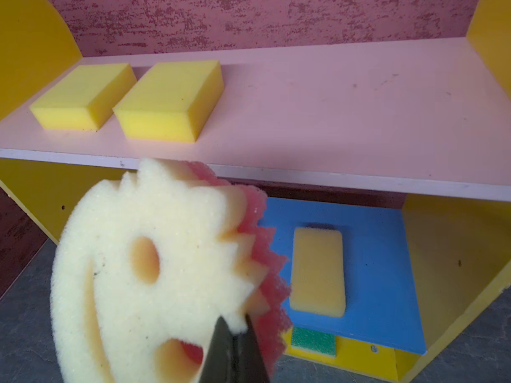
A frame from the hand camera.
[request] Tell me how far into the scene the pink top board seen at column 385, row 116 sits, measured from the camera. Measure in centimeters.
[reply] 22.5 centimeters
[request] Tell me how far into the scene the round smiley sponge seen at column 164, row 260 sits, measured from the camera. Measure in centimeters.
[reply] 9.7 centimeters
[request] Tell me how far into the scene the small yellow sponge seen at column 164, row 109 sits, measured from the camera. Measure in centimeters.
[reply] 23.1 centimeters
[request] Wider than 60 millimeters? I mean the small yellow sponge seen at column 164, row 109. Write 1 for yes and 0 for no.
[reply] 1
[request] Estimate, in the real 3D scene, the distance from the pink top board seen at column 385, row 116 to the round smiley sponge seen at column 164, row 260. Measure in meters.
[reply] 0.207 meters
